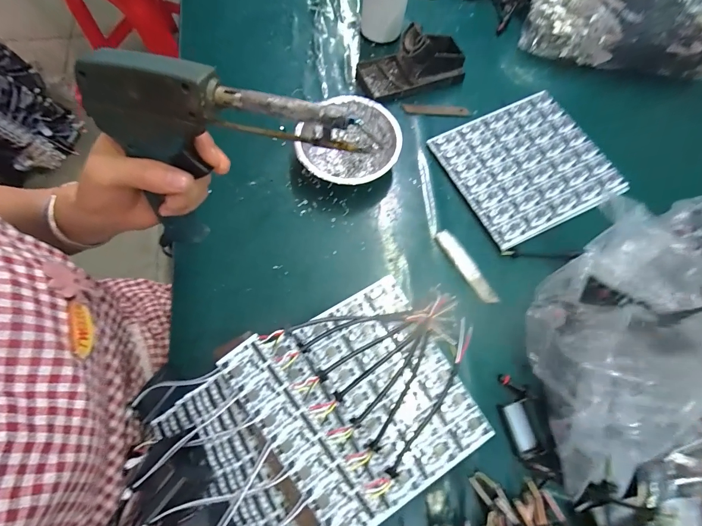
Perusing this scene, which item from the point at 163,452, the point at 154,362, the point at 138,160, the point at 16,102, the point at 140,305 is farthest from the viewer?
the point at 16,102

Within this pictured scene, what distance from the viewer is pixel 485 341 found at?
383mm

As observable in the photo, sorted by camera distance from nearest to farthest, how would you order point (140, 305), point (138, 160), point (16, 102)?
1. point (138, 160)
2. point (140, 305)
3. point (16, 102)

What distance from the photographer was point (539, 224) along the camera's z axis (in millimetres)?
418

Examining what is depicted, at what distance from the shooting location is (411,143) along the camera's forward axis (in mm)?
469

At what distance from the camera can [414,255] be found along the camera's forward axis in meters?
0.412

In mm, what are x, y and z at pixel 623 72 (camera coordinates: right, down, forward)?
(406, -284, 500)

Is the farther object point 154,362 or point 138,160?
point 154,362

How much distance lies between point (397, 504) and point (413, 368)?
4.43 inches

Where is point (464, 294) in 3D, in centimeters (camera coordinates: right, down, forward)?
(13.4, 3.8, 39.7)

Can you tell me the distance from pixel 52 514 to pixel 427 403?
267 millimetres

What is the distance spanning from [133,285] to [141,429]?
200mm

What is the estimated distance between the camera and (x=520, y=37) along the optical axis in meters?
0.522

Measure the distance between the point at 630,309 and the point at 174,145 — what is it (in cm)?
43.8

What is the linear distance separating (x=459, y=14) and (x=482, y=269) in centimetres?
44.2

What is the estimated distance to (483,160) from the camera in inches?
17.56

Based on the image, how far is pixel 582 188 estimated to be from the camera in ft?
1.414

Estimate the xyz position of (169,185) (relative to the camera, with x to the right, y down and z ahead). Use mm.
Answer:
(-129, -55, 238)

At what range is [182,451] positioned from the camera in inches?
11.59

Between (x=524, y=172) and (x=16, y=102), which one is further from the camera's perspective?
(x=16, y=102)

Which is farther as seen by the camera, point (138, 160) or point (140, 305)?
point (140, 305)

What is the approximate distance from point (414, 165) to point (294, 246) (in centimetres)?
19.6

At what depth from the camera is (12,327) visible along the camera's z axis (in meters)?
0.194
